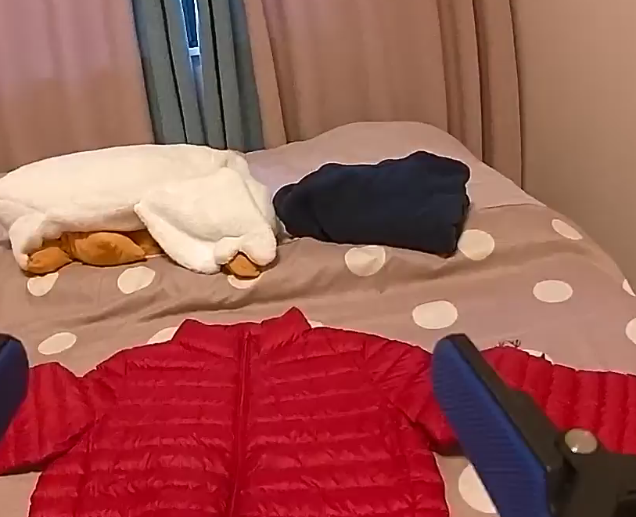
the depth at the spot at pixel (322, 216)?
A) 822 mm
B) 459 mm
A)

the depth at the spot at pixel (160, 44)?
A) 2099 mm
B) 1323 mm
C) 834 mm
B)

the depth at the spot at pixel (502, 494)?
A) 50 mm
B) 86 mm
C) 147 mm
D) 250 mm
B)

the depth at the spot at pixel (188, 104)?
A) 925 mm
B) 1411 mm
B)

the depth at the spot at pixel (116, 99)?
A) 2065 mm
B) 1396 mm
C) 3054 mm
B)

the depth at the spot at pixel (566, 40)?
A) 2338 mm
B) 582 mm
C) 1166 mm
C)

